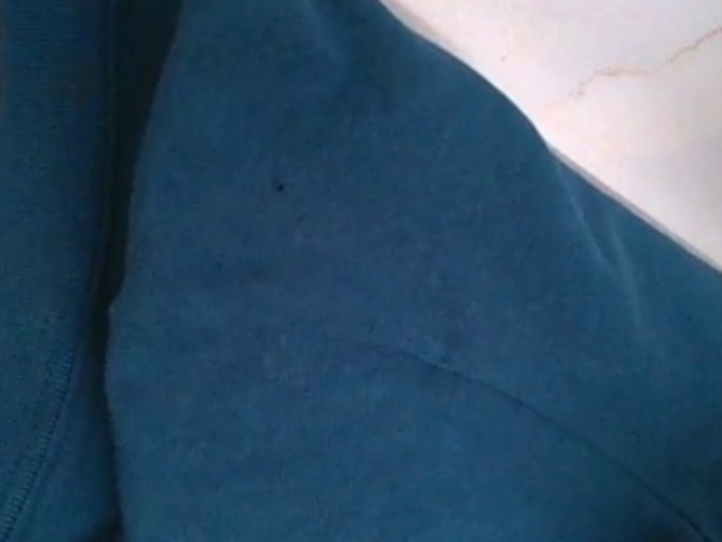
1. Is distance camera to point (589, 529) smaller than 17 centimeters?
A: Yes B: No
B
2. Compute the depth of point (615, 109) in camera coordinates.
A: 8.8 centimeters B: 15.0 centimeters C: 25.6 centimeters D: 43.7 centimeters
C
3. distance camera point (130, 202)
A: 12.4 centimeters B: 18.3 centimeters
B
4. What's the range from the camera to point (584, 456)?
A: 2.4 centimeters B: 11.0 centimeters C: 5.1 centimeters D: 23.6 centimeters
D
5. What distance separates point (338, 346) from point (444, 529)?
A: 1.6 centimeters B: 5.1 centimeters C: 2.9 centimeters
B
